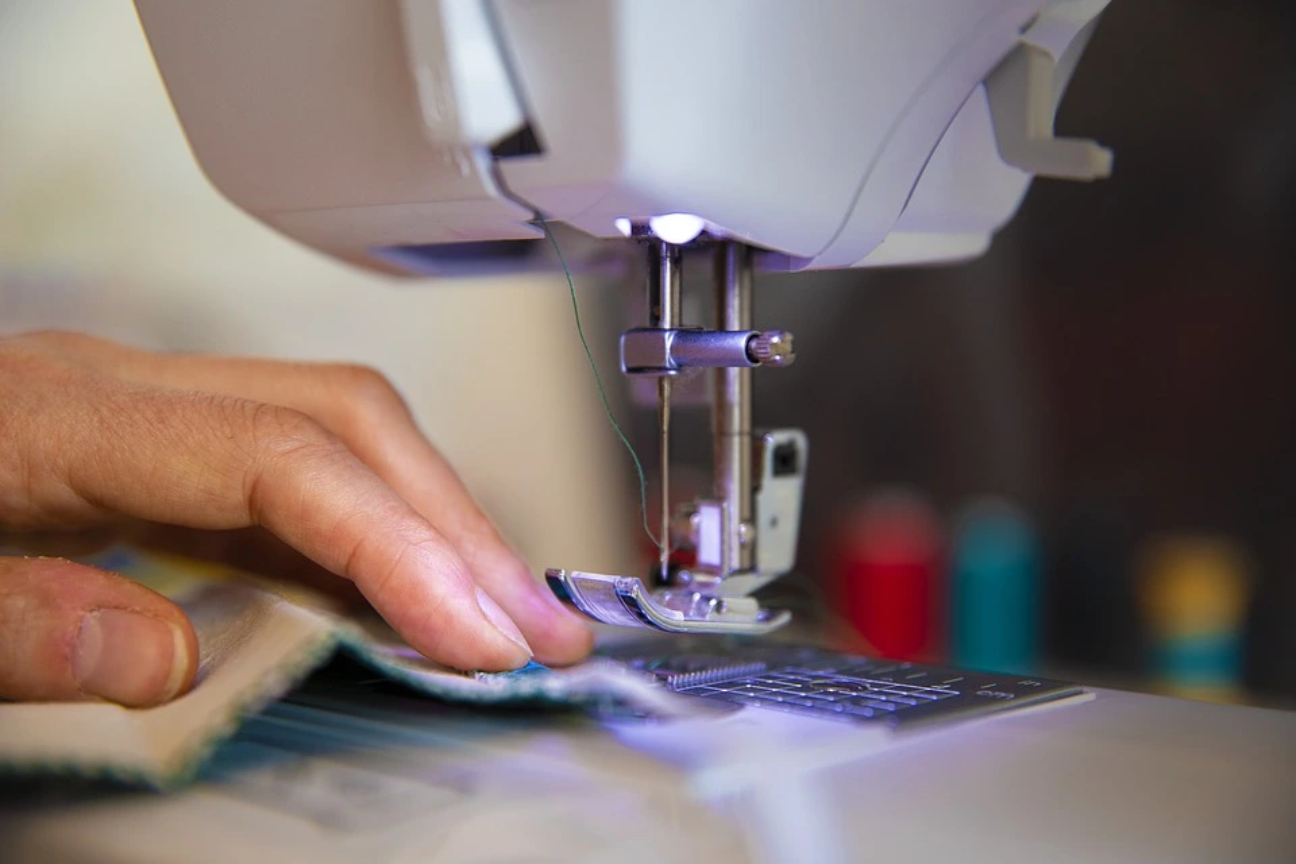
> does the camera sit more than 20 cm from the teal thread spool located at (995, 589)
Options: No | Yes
Yes
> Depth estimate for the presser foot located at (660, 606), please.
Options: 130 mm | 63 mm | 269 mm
269 mm
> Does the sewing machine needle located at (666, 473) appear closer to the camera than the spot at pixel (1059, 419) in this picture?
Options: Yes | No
Yes
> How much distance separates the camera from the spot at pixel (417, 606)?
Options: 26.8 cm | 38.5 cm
26.8 cm
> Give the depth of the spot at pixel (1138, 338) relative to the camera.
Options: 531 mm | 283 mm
531 mm
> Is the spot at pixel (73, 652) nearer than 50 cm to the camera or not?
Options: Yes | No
Yes
